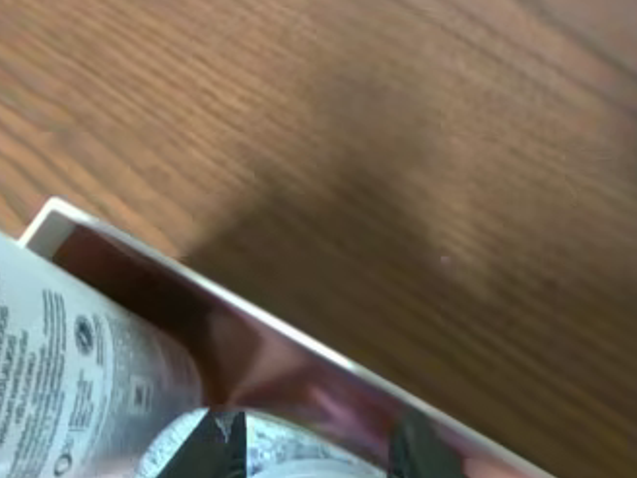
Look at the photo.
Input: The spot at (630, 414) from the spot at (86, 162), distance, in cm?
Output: 22.9 centimeters.
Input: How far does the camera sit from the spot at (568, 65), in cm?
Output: 25.9 centimeters.
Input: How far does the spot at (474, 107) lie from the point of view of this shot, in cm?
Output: 25.7 centimeters.
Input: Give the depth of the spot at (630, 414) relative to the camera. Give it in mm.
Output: 220 millimeters.
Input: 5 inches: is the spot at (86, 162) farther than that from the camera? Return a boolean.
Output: True
